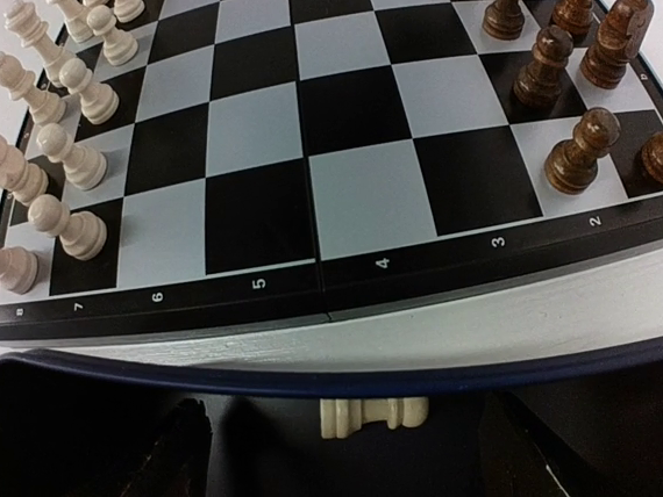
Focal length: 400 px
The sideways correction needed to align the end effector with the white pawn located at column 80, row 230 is 8 cm left.
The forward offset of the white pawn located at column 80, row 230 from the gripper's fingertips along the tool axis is 3 cm.
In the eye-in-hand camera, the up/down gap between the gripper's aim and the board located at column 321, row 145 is 5 cm up.
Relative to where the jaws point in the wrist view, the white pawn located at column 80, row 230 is 4 cm up.
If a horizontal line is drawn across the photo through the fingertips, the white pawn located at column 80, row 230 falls above it.
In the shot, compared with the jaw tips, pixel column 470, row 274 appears higher.
